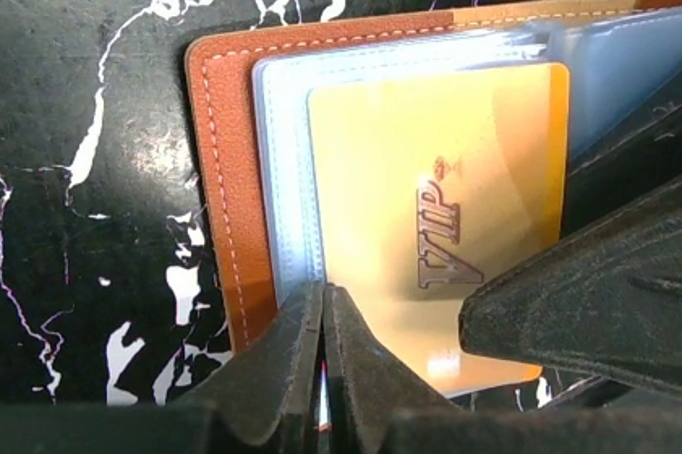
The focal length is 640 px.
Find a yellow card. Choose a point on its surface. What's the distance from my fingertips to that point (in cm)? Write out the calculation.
Where the fingertips would meet: pixel (320, 300), depth ≈ 14.9 cm
Yellow card: pixel (439, 169), depth ≈ 14.1 cm
Forward = object depth − fingertip depth = 14.1 − 14.9 = -0.8 cm
Right of the fingertips ≈ 2.7 cm
Down from the fingertips ≈ -3.0 cm
Total distance = √(forward² + right² + down²) = √((-0.8)² + 2.7² + (-3.0)²) = 4.1 cm
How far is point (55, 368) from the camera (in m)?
0.13
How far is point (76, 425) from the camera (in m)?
0.03
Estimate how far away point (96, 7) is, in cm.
11.6
